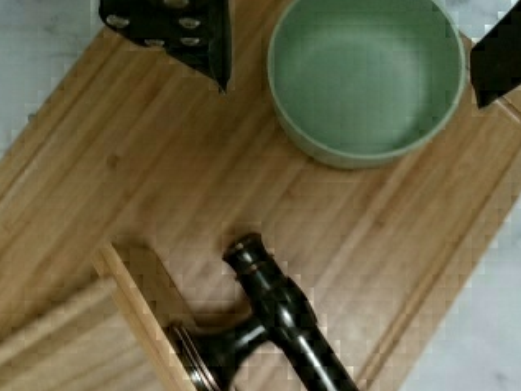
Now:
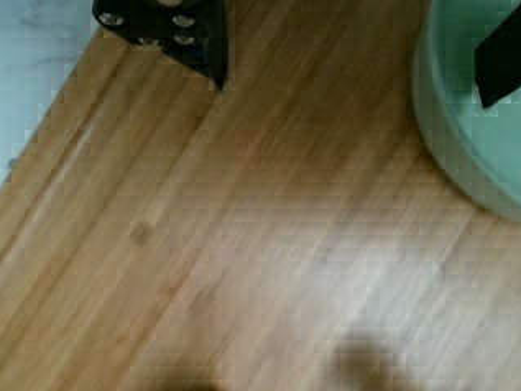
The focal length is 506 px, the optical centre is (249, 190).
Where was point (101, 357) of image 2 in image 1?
[81, 233]
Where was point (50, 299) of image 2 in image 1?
[51, 197]
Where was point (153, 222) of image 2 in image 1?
[120, 155]
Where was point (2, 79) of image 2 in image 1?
[28, 63]
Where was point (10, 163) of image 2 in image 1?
[30, 115]
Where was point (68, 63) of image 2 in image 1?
[72, 57]
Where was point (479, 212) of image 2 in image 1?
[309, 161]
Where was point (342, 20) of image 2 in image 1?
[242, 47]
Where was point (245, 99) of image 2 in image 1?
[182, 87]
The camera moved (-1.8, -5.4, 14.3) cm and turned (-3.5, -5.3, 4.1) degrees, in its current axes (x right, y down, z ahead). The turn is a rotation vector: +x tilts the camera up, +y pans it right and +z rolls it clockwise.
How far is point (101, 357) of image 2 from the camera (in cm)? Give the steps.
Same point in image 1: (81, 233)
Lens distortion: small
Corrected for the turn = (81, 233) rotated by (3.5, 5.3, -4.1) degrees = (134, 211)
Parallax in y = 211 - 357 = -146 px
Pixels from centre = 211 - 190 = 21 px
Depth = (focal length * move down - pixels from centre * move ahead) / parallax = (506 * (-5.4) - 21 * 14.3) / (-146) = (-2732.4 - 300.3) / (-146) = -3032.7 / (-146) = 20.8 cm
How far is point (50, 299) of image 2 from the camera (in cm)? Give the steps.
Same point in image 1: (51, 197)
Lens distortion: small
Corrected for the turn = (51, 197) rotated by (3.5, 5.3, -4.1) degrees = (103, 178)
Parallax in y = 178 - 299 = -121 px
Pixels from centre = 178 - 190 = -12 px
Depth = (focal length * move down - pixels from centre * move ahead) / parallax = (506 * (-5.4) - (-12) * 14.3) / (-121) = (-2732.4 - (-171.6)) / (-121) = -2560.8 / (-121) = 21.2 cm
